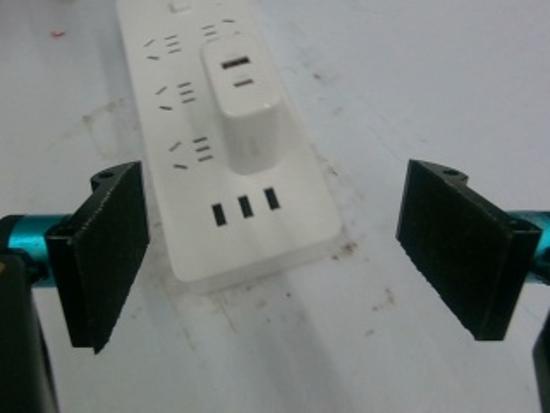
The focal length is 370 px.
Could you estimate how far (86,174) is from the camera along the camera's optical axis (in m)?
0.227

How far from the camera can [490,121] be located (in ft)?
0.801

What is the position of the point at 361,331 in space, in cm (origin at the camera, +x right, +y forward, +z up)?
(4.3, 19.2, -6.3)

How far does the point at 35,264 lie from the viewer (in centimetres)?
7.7

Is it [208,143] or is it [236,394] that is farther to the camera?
[208,143]

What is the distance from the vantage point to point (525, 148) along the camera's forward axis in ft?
0.775

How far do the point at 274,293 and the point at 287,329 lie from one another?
0.020 meters

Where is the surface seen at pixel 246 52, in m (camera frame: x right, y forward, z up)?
(-0.013, 0.164, 0.068)

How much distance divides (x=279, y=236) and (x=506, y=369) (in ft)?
0.408

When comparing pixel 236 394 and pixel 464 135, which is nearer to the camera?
pixel 236 394

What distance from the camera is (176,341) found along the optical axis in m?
0.186

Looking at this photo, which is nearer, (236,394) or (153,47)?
(236,394)

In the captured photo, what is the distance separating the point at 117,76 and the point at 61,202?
10.2cm

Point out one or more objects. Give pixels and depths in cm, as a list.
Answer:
- charger (248, 107): 15.4 cm

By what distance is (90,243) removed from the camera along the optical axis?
8.0cm

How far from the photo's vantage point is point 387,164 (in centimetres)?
23.1

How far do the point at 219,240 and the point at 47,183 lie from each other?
130 mm

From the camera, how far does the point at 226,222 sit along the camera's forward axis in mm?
183
